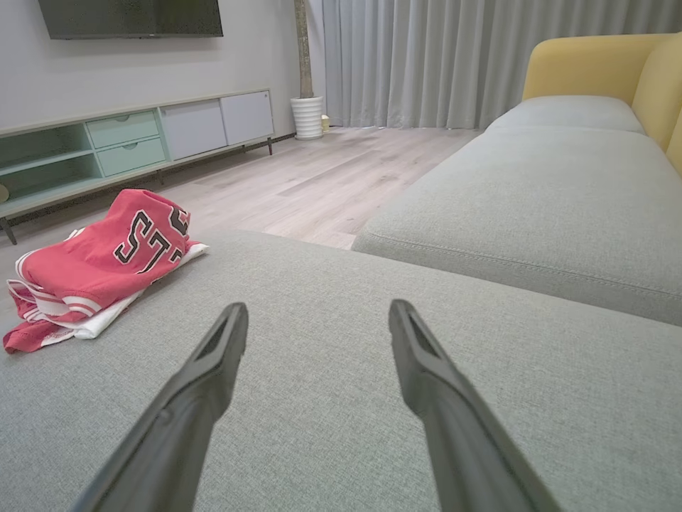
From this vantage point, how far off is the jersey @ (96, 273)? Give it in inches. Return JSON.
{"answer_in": 14.7}
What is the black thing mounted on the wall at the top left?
A flat-screen TV
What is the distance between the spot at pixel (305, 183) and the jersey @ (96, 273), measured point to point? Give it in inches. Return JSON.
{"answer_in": 73.6}
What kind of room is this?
A living room
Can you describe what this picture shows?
A two-fingered gripper is held over a grey upholstered seat with a folded red jersey on it, in a living room with a yellow-backed sofa, a low cabinet, a wall-mounted TV and grey curtains.
